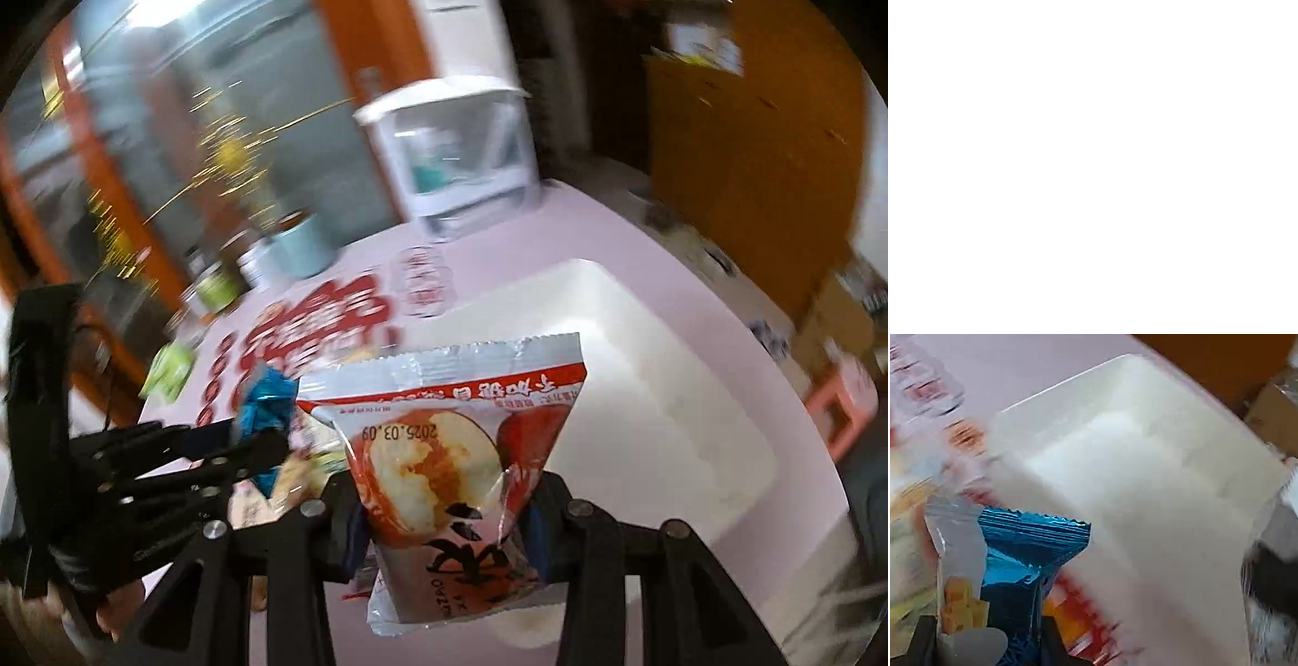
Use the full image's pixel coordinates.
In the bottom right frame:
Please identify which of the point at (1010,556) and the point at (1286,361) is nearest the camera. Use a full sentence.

Checking the point at (1010,556) against the point at (1286,361), the one with less depth is the point at (1010,556).

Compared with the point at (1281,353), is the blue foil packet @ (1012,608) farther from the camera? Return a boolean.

false

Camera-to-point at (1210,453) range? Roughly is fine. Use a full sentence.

The distance from the camera to the point at (1210,453) comes out to 18 inches.

